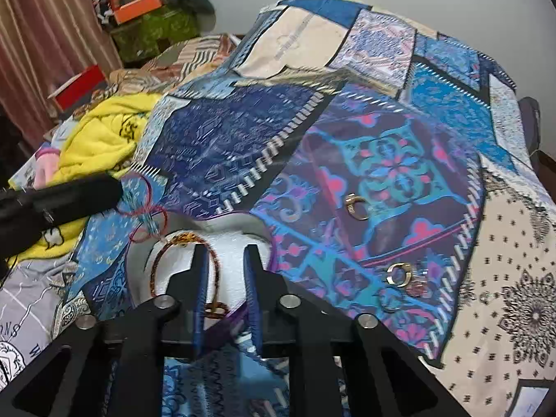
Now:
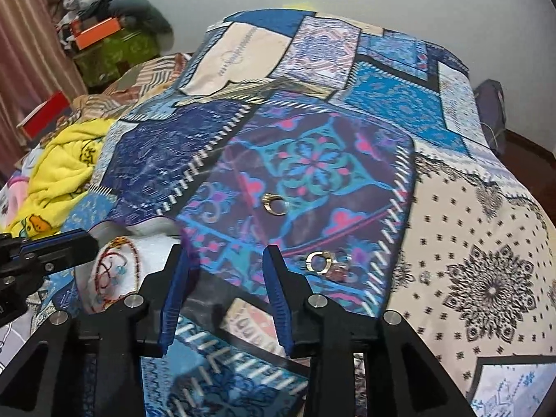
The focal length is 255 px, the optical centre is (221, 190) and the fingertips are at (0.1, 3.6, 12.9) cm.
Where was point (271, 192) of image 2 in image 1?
[354, 193]
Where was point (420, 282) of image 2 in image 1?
[480, 301]
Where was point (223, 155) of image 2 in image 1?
[301, 145]
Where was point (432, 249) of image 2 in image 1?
[492, 269]
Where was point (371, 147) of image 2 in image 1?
[446, 156]
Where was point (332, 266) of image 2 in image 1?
[412, 280]
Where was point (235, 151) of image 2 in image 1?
[313, 143]
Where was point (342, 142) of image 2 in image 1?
[421, 147]
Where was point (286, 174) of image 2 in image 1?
[368, 174]
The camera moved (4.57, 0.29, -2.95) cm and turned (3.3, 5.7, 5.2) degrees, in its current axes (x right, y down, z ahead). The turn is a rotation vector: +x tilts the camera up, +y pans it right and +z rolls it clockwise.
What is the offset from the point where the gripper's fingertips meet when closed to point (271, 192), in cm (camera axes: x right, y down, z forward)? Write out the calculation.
In image 1: (354, 193)
Lens distortion: too large to triangulate
Depth: about 23.3 cm
Right of the camera = (x - centre x) * depth / focal length = (271 - 221) * 23.3 / 255 = 4.6 cm
Down from the camera = (y - centre y) * depth / focal length = (192 - 190) * 23.3 / 255 = 0.2 cm
From the fingertips = (right, down, depth) - fingertips = (4.6, 0.2, 23.3) - (0.1, 3.6, 12.9) = (4.5, -3.4, 10.4) cm
Is that point where the fingertips would close? no
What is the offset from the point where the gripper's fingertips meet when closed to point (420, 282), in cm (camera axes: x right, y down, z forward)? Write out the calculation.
In image 1: (480, 301)
Lens distortion: too large to triangulate
Depth: about 15.7 cm
Right of the camera: about 17.0 cm
Down from the camera: about 7.8 cm
From the fingertips = (right, down, depth) - fingertips = (17.0, 7.8, 15.7) - (0.1, 3.6, 12.9) = (16.9, 4.2, 2.8) cm
Is that point where the fingertips would close? no
